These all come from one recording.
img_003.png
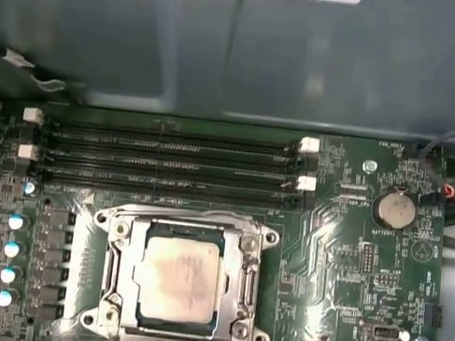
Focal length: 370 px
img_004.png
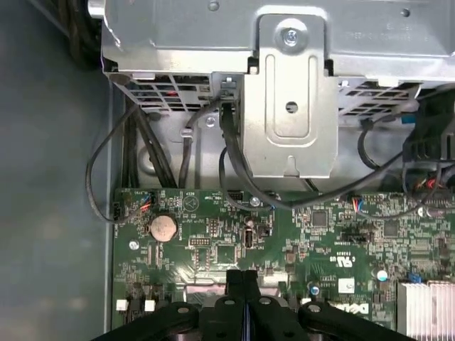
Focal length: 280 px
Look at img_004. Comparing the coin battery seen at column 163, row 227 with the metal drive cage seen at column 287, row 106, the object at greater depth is the coin battery.
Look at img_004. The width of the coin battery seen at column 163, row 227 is 20 millimetres.
